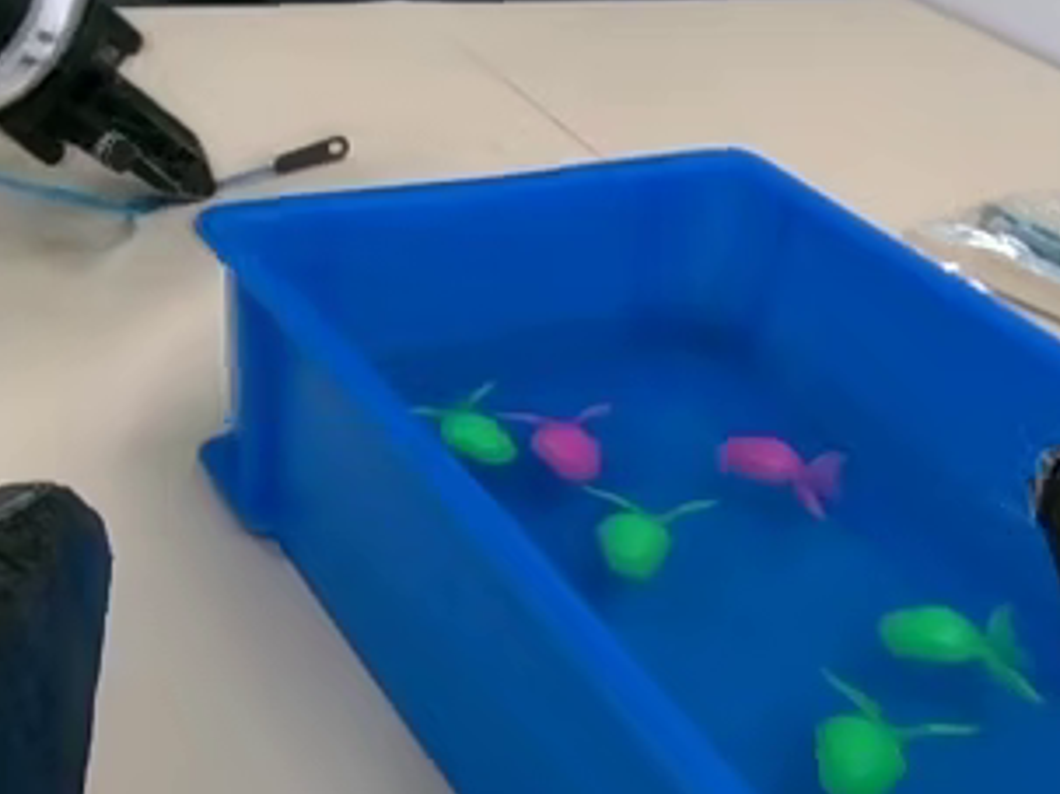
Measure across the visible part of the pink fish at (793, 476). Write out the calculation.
Actual size ≈ 3.7 cm
Opposite edges: (717, 458), (836, 487)
Size in pixels = √((836 − 717)² + (487 − 458)²) = 122 px
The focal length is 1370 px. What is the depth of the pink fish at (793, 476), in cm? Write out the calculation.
Distance from the camera = focal length × actual size ÷ size in pixels = 1370 × 3.7 ÷ 122 = 41.5 cm
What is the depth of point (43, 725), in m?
0.08
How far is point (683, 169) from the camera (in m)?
0.41
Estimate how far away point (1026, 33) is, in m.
0.87
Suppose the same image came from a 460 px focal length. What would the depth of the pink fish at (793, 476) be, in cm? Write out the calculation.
Distance from the camera = focal length × actual size ÷ size in pixels = 460 × 3.7 ÷ 122 = 14.0 cm
